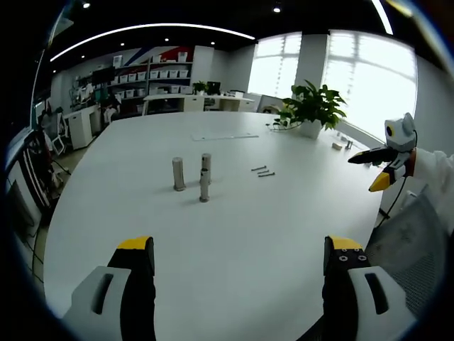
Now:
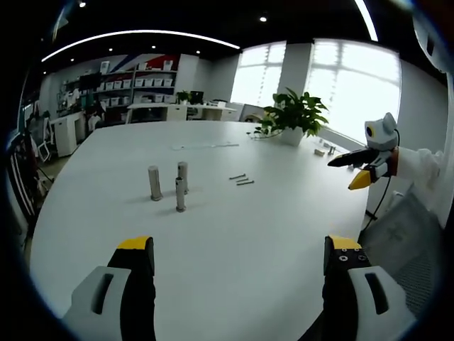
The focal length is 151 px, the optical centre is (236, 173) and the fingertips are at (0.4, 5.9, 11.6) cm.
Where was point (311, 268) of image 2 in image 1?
[318, 264]
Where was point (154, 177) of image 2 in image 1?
[178, 169]
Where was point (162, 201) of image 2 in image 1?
[185, 191]
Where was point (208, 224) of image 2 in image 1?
[231, 214]
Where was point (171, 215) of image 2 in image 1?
[194, 206]
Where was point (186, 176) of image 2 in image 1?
[210, 167]
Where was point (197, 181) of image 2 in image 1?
[220, 172]
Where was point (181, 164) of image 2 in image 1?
[205, 155]
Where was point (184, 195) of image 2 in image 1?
[208, 186]
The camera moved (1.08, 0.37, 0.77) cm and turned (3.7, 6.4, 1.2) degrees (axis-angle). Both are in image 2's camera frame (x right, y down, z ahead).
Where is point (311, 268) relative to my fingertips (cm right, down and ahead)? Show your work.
Match in image 1: (318, 264)
Lens distortion: too large to triangulate
Depth ≈ 17.5 cm
Right of the camera ≈ 11.3 cm
Down from the camera ≈ 14.5 cm
Offset = (right, down, depth) - fingertips = (11.3, 14.5, 17.5) - (0.4, 5.9, 11.6) = (10.9, 8.6, 5.9) cm
Between the fingers? no
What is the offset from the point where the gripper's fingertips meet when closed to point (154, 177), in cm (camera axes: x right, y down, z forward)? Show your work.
Match in image 1: (178, 169)
Lens distortion: too large to triangulate
Depth ≈ 23.8 cm
Right of the camera ≈ -14.5 cm
Down from the camera ≈ 0.7 cm
Offset = (right, down, depth) - fingertips = (-14.5, 0.7, 23.8) - (0.4, 5.9, 11.6) = (-14.9, -5.2, 12.2) cm
Between the fingers? no
